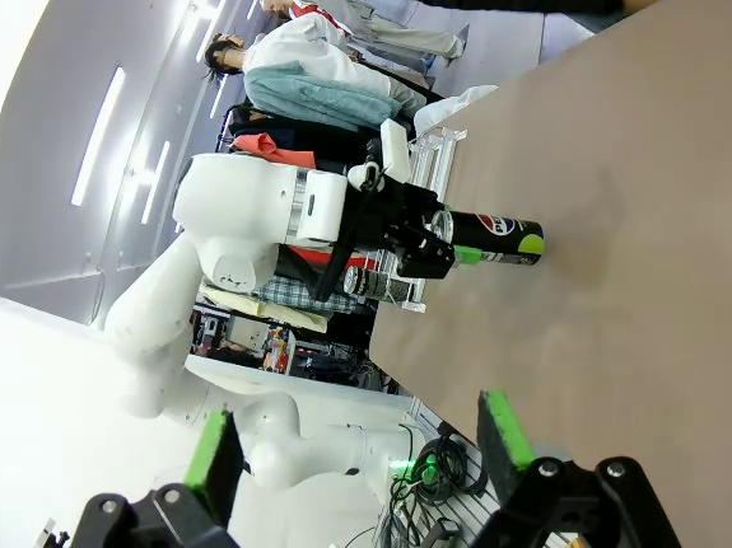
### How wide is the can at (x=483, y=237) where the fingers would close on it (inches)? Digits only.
2.2

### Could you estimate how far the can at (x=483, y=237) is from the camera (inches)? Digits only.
21.0

